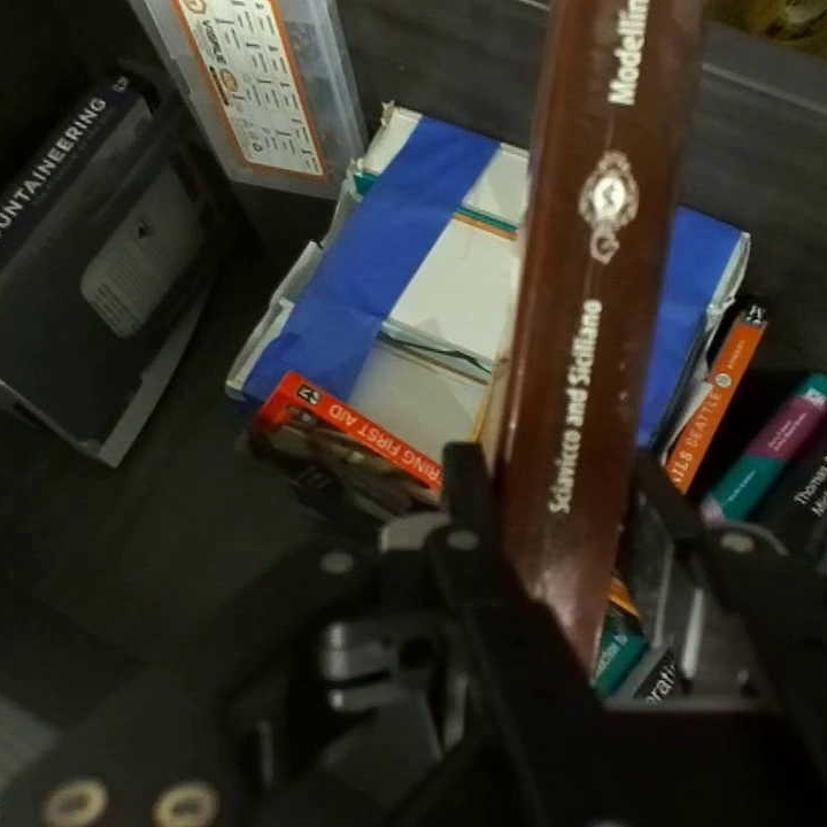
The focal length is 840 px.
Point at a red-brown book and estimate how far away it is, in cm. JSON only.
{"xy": [600, 275], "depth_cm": 14.9}
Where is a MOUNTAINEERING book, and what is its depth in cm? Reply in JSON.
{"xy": [60, 257], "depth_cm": 53.7}
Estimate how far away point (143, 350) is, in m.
0.630
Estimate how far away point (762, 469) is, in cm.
46.9
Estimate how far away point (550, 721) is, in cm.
8.3
